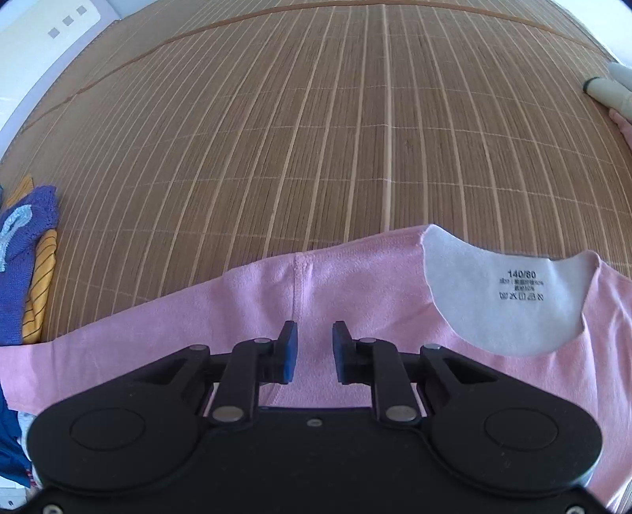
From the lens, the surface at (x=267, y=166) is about 237 mm away.
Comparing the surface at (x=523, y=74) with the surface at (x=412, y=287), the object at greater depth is the surface at (x=523, y=74).
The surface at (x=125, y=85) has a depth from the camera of 413 mm.
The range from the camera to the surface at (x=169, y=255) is 228 mm.
